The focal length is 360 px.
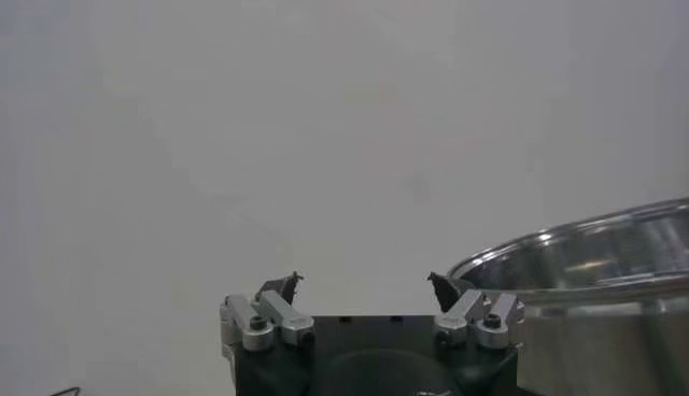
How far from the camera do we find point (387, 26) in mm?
668

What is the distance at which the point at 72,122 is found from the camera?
552mm

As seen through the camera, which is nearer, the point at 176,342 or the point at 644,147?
the point at 176,342

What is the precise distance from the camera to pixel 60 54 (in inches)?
21.79

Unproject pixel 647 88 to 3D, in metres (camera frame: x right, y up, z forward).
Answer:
(0.658, 0.249, 0.764)

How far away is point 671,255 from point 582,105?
1.688ft

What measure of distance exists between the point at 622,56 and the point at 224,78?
829 millimetres

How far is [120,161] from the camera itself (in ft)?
1.837

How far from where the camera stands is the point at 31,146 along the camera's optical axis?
0.539 meters

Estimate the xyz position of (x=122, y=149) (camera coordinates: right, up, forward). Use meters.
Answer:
(-0.355, 0.087, 0.562)

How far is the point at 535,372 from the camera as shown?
0.226 metres

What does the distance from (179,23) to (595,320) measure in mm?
678

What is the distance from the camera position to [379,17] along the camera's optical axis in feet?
2.186

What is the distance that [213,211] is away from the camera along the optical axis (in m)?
0.581

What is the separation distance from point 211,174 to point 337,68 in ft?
0.960

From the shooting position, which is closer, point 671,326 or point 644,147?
point 671,326

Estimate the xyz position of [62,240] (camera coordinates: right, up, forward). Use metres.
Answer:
(-0.428, -0.056, 0.535)

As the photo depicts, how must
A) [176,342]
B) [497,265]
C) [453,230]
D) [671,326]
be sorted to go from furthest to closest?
[453,230] → [176,342] → [497,265] → [671,326]

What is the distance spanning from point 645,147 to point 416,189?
1.709 ft

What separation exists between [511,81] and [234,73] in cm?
53.6

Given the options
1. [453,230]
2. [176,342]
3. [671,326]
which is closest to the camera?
[671,326]

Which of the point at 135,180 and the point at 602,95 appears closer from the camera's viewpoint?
the point at 135,180

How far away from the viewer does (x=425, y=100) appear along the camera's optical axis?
674mm
